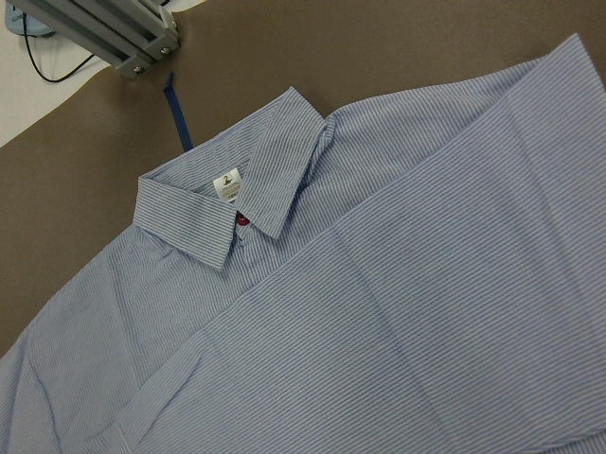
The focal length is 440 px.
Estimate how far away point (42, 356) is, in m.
0.43
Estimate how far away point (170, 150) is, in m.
0.40
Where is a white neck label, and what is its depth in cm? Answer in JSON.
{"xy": [224, 182], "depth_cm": 37.5}
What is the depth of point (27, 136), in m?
0.47
